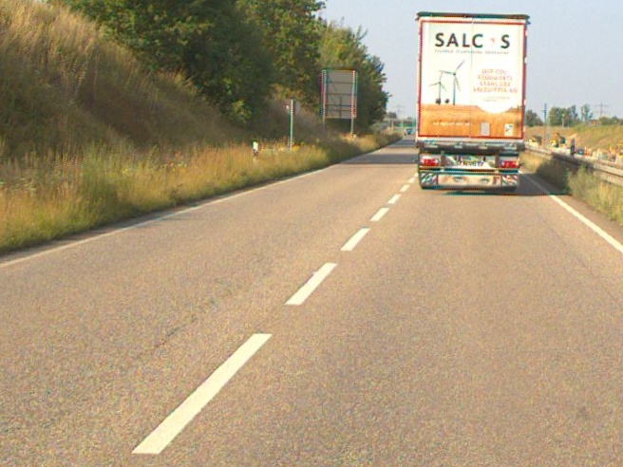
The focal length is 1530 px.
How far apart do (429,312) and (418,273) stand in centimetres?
355

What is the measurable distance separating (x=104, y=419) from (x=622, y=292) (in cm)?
766

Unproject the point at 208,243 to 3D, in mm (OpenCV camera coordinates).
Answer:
(-1397, 116, 21386)

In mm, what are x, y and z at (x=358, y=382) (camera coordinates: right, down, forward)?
(294, 882, 9615)

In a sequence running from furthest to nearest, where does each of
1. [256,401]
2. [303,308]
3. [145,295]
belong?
[145,295]
[303,308]
[256,401]

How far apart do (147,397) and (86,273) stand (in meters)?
8.23

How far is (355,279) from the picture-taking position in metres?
16.0

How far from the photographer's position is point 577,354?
35.4ft

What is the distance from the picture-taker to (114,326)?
40.5 ft

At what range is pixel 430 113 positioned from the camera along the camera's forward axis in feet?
114

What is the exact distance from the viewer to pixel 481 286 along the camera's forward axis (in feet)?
50.7

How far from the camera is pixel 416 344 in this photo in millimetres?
11354

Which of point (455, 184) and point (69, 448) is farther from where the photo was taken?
point (455, 184)

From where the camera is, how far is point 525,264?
59.5 feet

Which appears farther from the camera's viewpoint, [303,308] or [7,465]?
[303,308]

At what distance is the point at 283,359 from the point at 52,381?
1.59m

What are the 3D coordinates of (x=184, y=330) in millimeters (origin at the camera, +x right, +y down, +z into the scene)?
(-965, 714, 12165)

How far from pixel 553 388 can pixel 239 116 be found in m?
61.0

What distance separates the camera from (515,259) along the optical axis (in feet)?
61.8

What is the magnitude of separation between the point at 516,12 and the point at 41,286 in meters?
20.8

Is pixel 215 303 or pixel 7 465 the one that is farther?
pixel 215 303

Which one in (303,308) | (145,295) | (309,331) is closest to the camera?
(309,331)

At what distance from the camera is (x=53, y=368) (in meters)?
10.3
